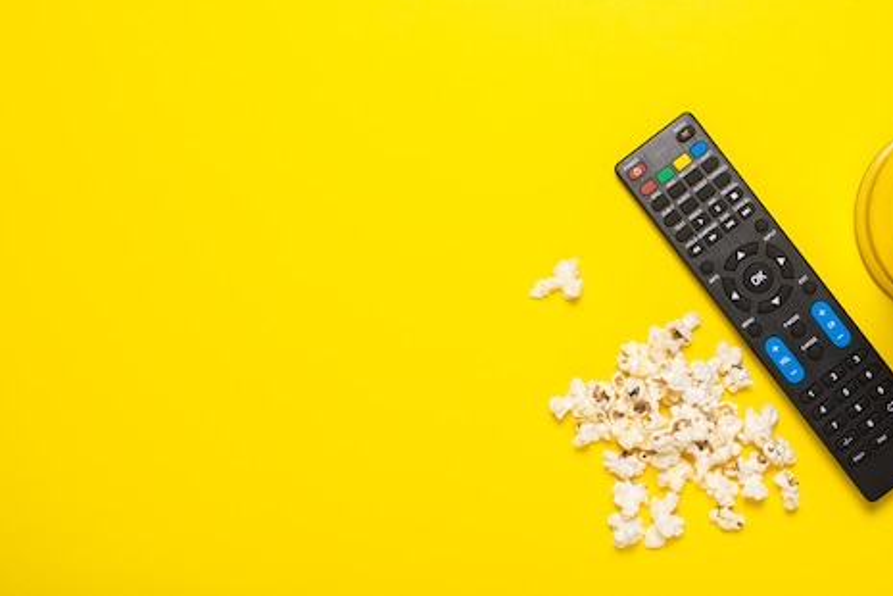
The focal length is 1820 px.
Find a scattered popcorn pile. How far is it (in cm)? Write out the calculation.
Pixel: (676, 433)
Edges: (573, 379), (796, 508)
Apparent span = sqrt((796 - 573)**2 + (508 - 379)**2) = 258 px
Real span ~ 11.4 cm
Depth = focal length * real span / apparent span = 1820 * 11.4 / 258 = 80.4 cm
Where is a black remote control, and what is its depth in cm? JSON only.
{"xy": [782, 308], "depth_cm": 81.0}
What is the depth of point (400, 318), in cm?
82.9
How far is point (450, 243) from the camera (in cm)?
82.8
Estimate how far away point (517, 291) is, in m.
0.826
